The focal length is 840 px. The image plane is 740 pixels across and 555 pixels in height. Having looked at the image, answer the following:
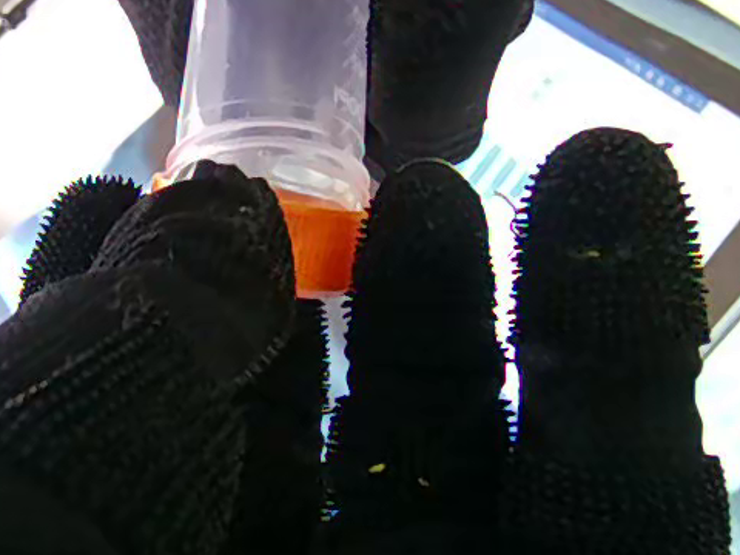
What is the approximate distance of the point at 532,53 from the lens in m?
0.903

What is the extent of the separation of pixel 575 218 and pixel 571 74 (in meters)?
0.787

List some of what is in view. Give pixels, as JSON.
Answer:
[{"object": "clear tube", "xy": [273, 67]}]

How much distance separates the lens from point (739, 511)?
24.76 inches

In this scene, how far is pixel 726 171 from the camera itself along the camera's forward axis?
75.3cm

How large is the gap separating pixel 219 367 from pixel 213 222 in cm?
1.7

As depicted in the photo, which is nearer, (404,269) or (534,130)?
(404,269)

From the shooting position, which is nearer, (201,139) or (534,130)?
(201,139)

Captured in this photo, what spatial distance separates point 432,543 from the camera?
121 mm

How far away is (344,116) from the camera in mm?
129

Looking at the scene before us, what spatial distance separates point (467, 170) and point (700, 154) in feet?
0.658

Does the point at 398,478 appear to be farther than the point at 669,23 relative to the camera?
No

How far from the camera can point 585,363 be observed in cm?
11.7

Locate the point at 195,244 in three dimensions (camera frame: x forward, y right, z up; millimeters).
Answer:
(87, -18, 4)

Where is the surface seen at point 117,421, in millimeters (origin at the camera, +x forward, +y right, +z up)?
(69, -22, -12)

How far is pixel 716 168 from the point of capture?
0.759 meters

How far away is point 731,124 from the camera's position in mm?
771

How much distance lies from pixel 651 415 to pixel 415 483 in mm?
33
